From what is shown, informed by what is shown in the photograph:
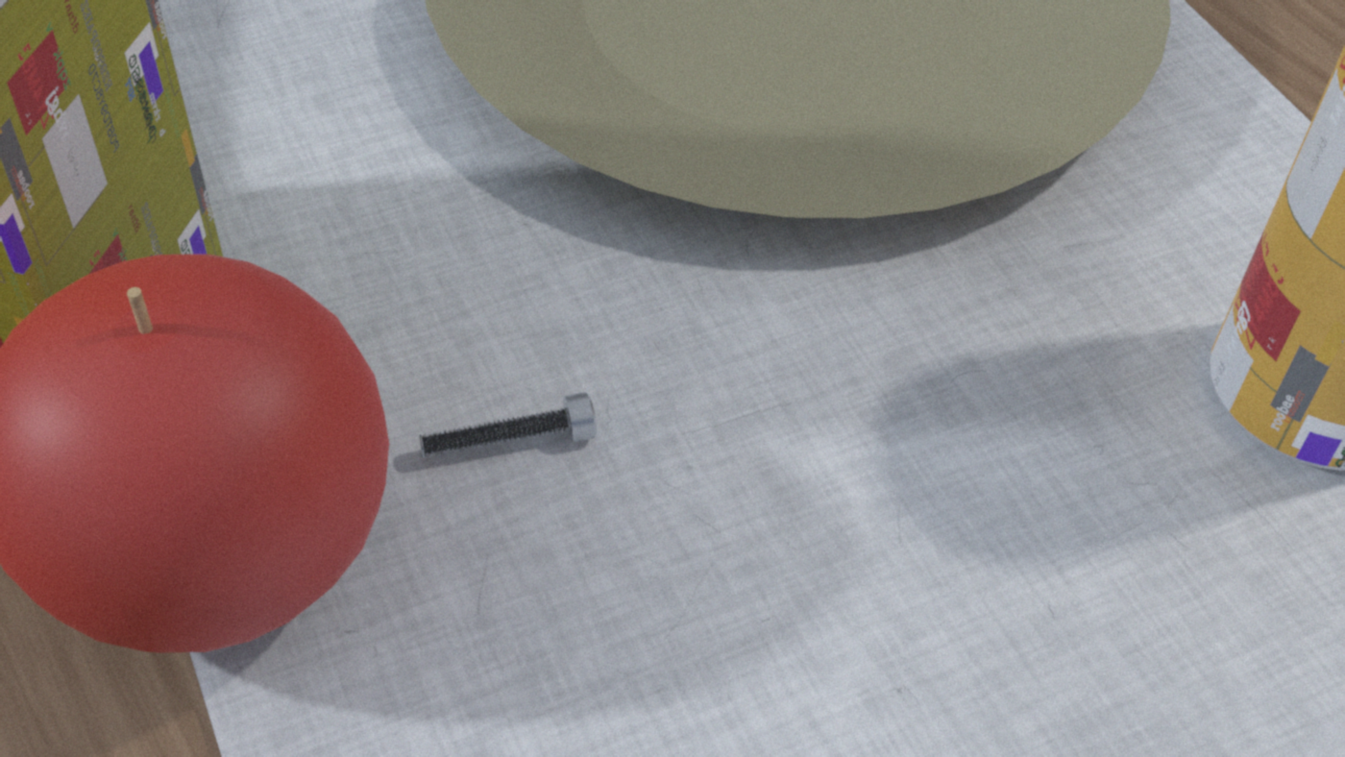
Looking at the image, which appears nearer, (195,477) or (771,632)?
(195,477)

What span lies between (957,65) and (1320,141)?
153 mm

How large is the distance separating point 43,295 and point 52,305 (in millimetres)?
27

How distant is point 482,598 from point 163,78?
13.9 centimetres

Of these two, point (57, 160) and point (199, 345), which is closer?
point (199, 345)

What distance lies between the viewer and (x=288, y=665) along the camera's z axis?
351 mm

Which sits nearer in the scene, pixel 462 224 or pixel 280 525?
pixel 280 525

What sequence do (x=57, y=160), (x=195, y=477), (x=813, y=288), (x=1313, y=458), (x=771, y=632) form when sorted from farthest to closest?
(x=813, y=288)
(x=1313, y=458)
(x=771, y=632)
(x=57, y=160)
(x=195, y=477)

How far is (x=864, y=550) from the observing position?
0.375m

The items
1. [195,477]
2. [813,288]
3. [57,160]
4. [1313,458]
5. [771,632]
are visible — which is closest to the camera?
[195,477]

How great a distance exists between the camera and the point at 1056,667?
357mm

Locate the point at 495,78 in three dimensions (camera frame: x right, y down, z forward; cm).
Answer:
(-4.9, -8.3, 45.1)

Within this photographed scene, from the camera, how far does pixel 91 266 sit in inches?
14.22

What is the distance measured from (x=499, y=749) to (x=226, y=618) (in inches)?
2.51

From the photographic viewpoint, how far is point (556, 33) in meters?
0.478

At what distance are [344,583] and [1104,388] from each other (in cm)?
19.2

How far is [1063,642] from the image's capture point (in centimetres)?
36.1

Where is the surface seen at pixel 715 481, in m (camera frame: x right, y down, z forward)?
(0.010, 0.024, 0.386)

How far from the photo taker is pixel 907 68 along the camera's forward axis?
48.0 cm

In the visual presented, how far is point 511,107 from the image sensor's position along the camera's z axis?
1.448ft

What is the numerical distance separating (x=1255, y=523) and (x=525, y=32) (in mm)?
242

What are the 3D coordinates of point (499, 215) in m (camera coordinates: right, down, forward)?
(-0.047, -0.044, 0.440)

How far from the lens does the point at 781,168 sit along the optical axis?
1.440 feet
